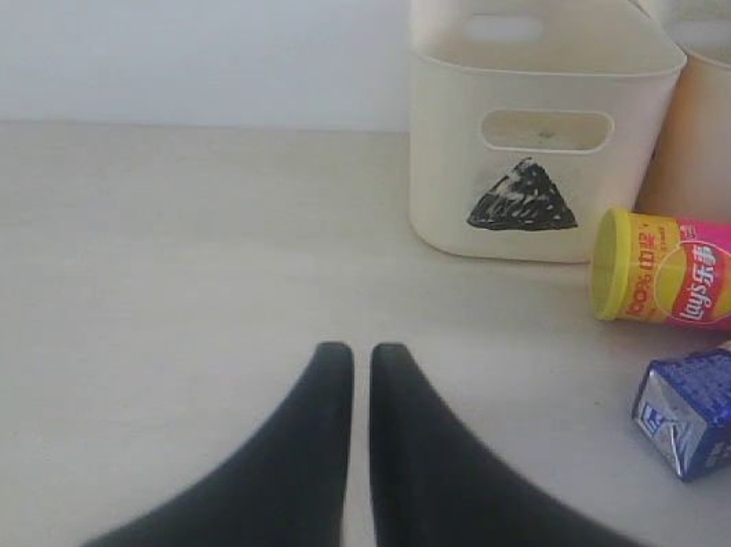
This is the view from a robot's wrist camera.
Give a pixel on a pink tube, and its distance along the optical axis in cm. [698, 285], 38.9 cm
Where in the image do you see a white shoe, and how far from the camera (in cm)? I can't spot any white shoe.
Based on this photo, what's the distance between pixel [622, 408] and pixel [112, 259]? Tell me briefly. Estimated: 34.9 cm.
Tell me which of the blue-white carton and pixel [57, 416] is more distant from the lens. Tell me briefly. I'd go with pixel [57, 416].
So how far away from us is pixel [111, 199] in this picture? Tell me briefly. 55.9 cm.
